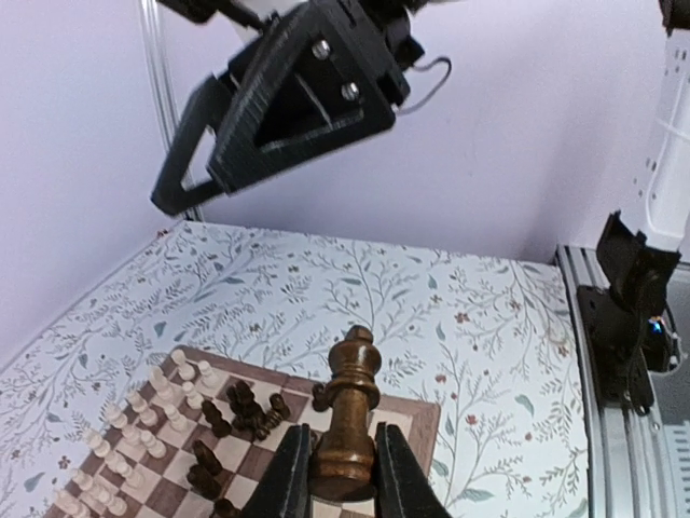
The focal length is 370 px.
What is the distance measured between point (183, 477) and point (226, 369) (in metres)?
0.122

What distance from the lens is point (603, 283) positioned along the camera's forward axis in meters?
0.441

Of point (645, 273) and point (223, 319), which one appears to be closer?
point (645, 273)

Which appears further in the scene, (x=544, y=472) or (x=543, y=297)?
(x=543, y=297)

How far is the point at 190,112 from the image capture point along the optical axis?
16.3 cm

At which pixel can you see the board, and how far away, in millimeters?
(423, 419), 283 millimeters

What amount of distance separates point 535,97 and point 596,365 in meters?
0.362

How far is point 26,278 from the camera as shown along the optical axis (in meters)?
0.425

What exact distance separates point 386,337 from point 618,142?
0.443m

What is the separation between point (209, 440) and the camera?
273mm

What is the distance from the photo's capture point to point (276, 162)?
12.2 cm

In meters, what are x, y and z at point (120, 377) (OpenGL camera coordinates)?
(-0.261, -0.145, -0.363)

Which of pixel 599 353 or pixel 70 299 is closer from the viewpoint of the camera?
pixel 599 353

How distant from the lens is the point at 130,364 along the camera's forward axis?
38.2 centimetres

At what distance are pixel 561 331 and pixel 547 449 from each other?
164mm

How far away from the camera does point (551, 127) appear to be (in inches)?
17.87

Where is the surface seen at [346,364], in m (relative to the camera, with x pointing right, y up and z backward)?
(0.001, -0.031, -0.102)

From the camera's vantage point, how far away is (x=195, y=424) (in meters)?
0.288
